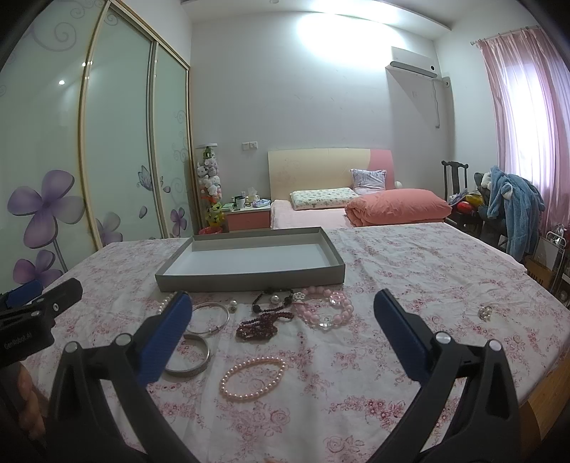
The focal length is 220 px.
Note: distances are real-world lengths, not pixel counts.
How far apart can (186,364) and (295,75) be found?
2.731 m

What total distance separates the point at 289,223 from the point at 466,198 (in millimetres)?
1933

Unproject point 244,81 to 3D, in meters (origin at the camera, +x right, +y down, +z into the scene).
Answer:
(-0.452, -1.752, 2.066)

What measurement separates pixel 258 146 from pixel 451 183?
2.422 metres

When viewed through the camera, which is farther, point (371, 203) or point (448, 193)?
point (448, 193)

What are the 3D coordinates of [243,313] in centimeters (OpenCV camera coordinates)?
(-5.7, 11.6, 29.2)

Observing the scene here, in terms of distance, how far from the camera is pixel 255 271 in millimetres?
408

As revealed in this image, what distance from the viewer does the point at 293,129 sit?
7.458 feet

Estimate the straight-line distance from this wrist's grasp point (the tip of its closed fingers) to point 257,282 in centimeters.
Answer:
21.8

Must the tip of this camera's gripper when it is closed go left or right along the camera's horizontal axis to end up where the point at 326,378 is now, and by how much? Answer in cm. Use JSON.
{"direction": "right", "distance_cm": 4.2}

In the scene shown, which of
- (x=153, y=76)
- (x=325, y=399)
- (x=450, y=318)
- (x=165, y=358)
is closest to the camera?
(x=165, y=358)

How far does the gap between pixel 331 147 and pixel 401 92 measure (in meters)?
1.338

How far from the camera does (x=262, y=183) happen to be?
8.021 feet

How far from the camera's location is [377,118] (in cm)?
224.5

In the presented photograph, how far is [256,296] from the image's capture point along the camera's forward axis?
0.331 m

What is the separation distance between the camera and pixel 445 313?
0.234 m

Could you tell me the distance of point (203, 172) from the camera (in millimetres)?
2176

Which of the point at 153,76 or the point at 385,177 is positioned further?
the point at 385,177

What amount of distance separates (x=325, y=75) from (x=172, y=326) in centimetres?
280.8

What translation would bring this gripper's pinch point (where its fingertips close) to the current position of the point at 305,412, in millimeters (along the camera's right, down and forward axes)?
(18, 124, 16)

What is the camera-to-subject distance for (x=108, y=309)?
0.909 ft

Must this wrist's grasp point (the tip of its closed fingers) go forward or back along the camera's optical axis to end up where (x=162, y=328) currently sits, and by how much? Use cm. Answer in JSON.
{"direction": "back", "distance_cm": 5.8}

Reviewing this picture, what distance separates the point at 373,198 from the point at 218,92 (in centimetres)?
207.1

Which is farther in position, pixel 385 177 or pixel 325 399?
pixel 385 177

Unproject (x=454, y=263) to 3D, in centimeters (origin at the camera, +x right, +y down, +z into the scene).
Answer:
(35.8, 6.6, 35.3)

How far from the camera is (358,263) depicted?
0.409 metres

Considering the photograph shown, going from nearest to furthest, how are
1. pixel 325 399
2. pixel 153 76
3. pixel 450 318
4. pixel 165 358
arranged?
1. pixel 165 358
2. pixel 325 399
3. pixel 450 318
4. pixel 153 76
